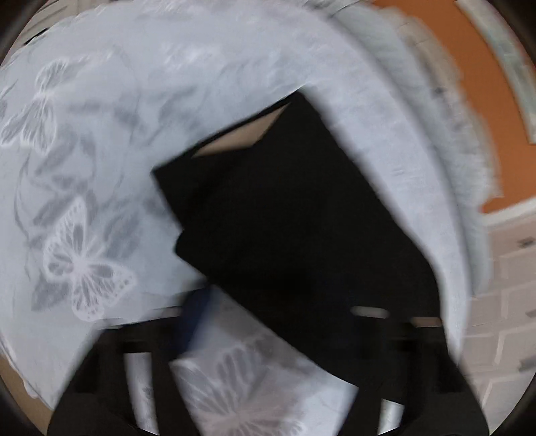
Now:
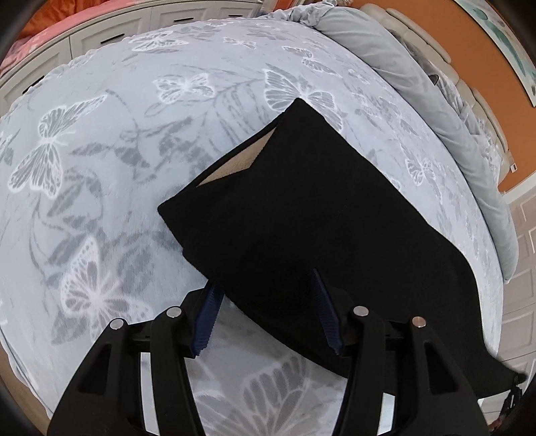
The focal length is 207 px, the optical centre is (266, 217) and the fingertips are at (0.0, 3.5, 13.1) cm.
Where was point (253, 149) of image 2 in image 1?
[253, 128]
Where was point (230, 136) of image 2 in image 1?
[231, 112]
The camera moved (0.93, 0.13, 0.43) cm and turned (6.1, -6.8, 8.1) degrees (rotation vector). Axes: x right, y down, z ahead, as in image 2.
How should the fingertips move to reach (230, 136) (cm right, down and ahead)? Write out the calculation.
Match in image 1: (231, 112)
Lens distortion: too large to triangulate
Depth by eye ≈ 17.3 cm
Right of the camera ≈ -3.2 cm
Down from the camera ≈ -7.3 cm
From the fingertips = (right, down, depth) − fingertips = (-3.2, -7.3, 17.3) − (0.0, 3.5, 13.1) = (-3.2, -10.8, 4.2) cm
Would the fingertips close on that exact spot? no
